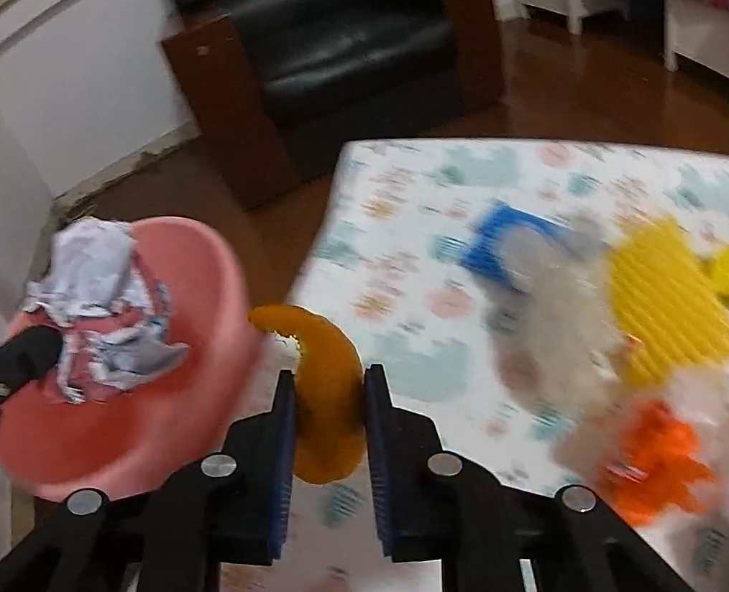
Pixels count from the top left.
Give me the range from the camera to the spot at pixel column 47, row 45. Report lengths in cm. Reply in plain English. Looking through the camera, the spot at pixel column 47, row 45 is about 115.6 centimeters away.
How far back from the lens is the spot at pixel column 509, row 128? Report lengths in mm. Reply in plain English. The spot at pixel column 509, row 128 is at a depth of 1198 millimeters.
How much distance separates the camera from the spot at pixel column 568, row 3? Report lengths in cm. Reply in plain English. The depth of the spot at pixel column 568, row 3 is 148.5 centimeters.
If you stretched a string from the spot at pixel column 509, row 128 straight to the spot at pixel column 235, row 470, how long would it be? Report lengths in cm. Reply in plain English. A string stretched from the spot at pixel column 509, row 128 to the spot at pixel column 235, row 470 would measure 131.8 centimeters.
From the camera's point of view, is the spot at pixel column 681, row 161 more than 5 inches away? yes
